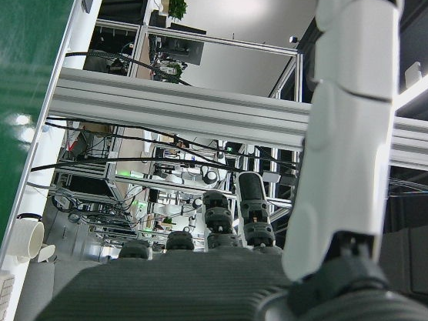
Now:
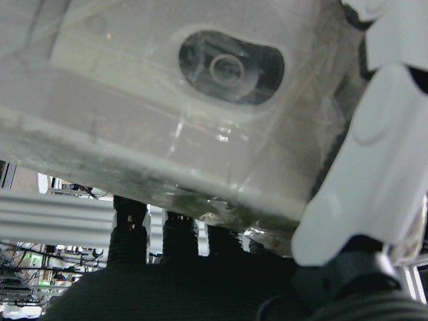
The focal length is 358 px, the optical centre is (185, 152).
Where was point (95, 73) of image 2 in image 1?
out of view
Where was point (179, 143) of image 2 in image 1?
out of view
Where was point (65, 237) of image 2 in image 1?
[213, 128]
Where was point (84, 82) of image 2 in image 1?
out of view
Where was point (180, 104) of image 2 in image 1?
out of view
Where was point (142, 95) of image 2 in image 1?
out of view
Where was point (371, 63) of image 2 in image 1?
moved
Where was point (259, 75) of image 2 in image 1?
out of view
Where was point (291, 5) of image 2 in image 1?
out of view
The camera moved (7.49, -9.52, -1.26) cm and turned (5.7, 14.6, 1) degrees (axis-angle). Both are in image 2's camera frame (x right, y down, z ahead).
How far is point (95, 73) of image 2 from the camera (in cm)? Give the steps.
Same point in image 1: out of view, so can't triangulate
Depth by eye ~ 11.8 cm
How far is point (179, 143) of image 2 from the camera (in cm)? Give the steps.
Same point in image 1: out of view, so can't triangulate
Depth by eye ~ 11.7 cm
